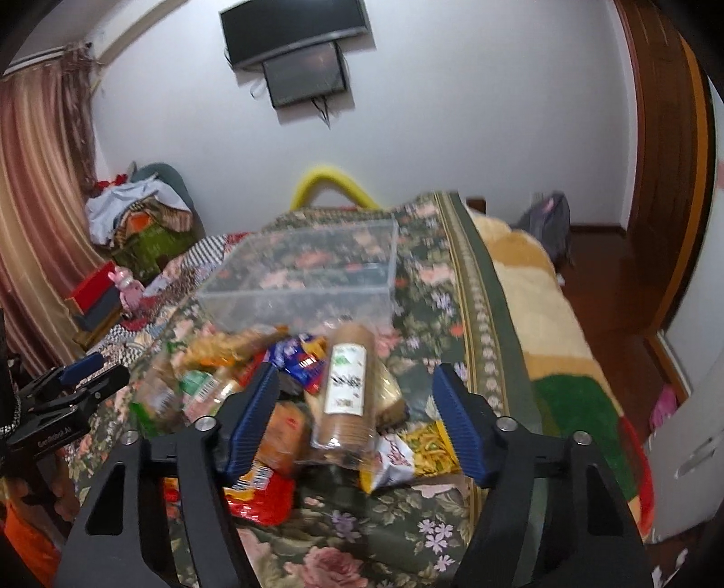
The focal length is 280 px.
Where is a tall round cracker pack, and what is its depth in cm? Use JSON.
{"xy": [345, 393], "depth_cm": 18.6}
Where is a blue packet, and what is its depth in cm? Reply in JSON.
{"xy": [303, 357], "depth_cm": 23.6}
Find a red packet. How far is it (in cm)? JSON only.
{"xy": [263, 493], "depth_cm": 15.3}
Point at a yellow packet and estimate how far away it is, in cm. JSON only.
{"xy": [430, 447], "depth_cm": 18.1}
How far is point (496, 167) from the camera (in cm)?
128.3
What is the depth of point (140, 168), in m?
1.355
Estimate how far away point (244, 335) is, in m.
0.289
